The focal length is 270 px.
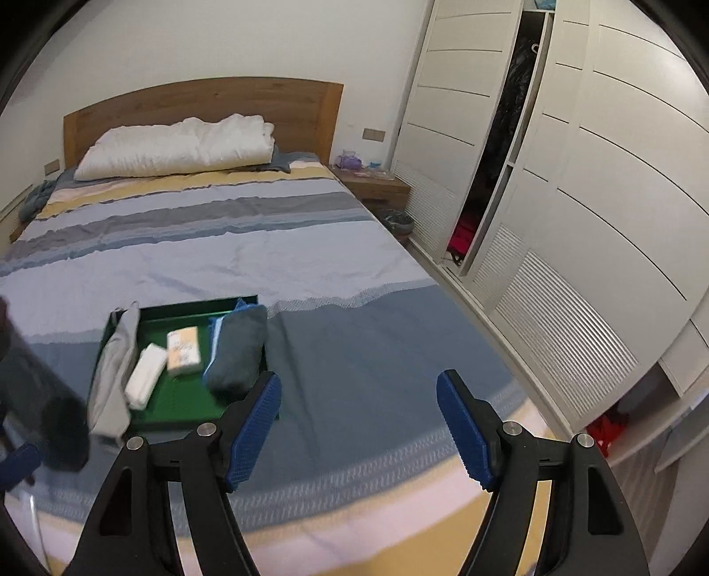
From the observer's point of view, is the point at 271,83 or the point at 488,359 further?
the point at 271,83

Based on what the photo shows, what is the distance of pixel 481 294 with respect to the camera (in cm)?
136.0

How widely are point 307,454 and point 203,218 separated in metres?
0.734

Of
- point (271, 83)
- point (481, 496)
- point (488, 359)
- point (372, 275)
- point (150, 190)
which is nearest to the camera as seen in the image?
point (481, 496)

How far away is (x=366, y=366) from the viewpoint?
46.6 centimetres

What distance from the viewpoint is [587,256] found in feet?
2.682

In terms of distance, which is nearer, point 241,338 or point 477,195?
point 241,338

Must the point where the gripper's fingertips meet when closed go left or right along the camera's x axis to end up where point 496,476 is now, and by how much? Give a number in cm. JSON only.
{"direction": "right", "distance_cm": 3.8}

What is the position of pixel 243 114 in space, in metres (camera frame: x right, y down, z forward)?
(-0.616, -1.032, 1.164)

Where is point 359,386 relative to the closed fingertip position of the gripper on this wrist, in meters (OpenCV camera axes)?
(0.000, 0.091, 0.306)

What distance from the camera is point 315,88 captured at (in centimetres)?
120.7

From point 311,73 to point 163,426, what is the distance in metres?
1.698

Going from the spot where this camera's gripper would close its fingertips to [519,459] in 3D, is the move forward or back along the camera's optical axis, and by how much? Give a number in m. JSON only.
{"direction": "back", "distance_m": 0.068}

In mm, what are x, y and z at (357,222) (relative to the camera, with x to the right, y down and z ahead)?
(-3, -263, 858)

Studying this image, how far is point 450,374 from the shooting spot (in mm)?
108

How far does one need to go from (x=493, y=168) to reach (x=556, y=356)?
92.6 centimetres

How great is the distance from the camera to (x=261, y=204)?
86.1cm

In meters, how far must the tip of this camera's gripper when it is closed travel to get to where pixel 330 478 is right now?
0.271

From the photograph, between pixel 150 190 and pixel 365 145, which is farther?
pixel 365 145

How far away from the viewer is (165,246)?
0.598 m

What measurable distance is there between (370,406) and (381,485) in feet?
0.411

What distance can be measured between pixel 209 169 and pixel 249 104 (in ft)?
1.645

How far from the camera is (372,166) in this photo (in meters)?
1.695

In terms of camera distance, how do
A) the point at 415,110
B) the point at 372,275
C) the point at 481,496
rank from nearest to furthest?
1. the point at 481,496
2. the point at 372,275
3. the point at 415,110

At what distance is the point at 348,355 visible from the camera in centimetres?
47.6

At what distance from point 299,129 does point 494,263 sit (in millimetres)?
1277

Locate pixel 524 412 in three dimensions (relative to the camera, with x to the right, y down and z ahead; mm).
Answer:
(326, 209, 455)
